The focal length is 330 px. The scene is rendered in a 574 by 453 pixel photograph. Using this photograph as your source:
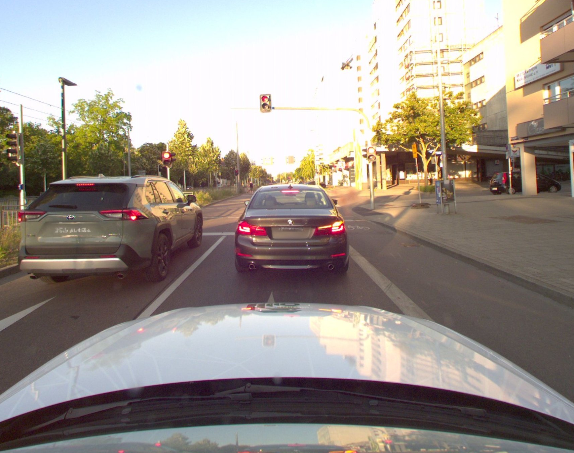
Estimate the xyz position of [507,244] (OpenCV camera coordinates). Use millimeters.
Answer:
(4332, 319, 6848)

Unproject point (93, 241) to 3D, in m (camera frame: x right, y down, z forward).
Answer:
(-2.57, 0.19, 4.23)

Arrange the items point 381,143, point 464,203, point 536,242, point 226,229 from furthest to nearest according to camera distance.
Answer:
point 381,143, point 464,203, point 226,229, point 536,242

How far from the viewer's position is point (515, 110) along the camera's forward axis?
17683 mm

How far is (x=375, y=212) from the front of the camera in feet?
49.5

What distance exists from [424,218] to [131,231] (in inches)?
387

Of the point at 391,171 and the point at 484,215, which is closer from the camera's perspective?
the point at 484,215

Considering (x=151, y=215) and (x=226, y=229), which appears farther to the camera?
(x=226, y=229)

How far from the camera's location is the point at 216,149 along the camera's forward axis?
111 feet

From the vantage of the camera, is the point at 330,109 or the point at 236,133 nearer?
the point at 330,109

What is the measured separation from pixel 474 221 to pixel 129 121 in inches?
2734

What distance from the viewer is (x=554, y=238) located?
7170mm

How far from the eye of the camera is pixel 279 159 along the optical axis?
73739mm

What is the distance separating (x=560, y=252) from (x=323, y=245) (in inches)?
177

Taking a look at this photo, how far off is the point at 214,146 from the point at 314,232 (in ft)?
104

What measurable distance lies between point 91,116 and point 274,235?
224ft

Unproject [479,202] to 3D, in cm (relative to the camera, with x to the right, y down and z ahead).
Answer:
(902, -121, 1602)

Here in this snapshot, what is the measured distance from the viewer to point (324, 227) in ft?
15.6

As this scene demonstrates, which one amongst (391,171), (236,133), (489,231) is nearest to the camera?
(489,231)

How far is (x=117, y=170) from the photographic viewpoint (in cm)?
5815

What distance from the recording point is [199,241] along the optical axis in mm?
7834

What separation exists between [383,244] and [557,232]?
3.77 m

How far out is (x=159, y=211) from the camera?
16.9ft
